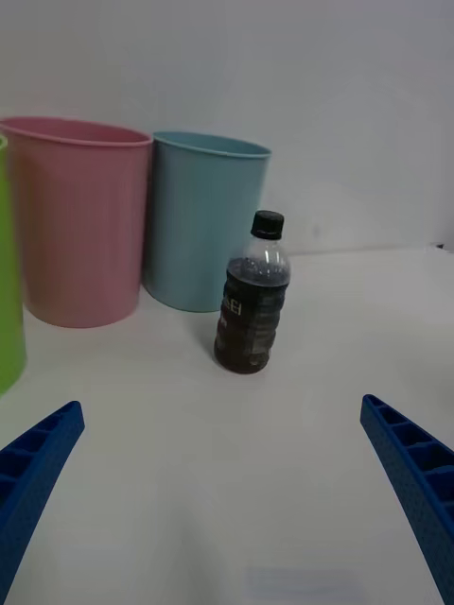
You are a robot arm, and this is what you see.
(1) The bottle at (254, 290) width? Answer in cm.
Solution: I'd put it at 6.4 centimeters.
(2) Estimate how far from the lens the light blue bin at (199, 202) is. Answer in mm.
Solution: Somewhere near 458 millimeters.
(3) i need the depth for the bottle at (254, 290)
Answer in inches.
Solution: 14.9 inches from the camera.
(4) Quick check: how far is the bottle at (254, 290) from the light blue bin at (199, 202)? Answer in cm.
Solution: They're about 15.0 centimeters apart.
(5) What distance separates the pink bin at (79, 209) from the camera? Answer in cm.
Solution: 39.0 centimeters from the camera.
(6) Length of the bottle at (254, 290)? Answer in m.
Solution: I make the bottle at (254, 290) about 0.185 meters.
